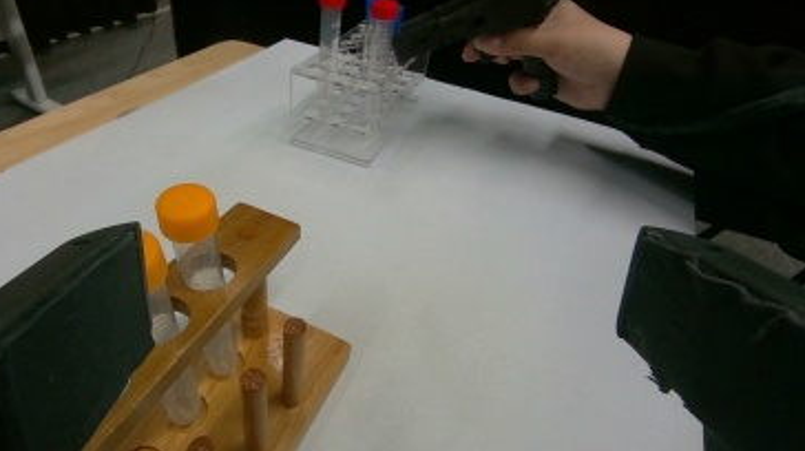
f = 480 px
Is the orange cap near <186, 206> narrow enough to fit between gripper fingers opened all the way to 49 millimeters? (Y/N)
Y
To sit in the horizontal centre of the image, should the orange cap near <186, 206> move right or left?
right
